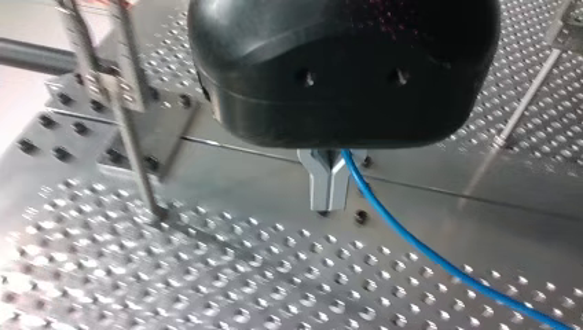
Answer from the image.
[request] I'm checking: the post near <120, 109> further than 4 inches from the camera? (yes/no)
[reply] yes
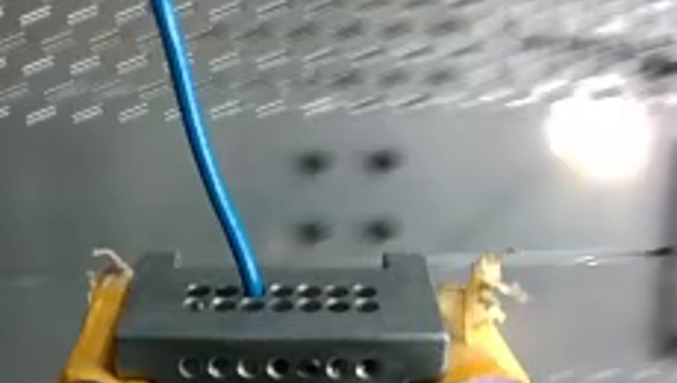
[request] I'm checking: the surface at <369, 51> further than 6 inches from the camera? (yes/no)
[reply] yes
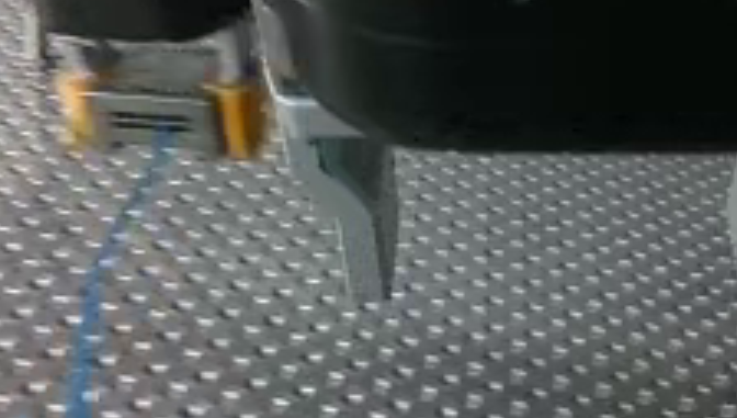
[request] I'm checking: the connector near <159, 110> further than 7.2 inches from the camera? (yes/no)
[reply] yes
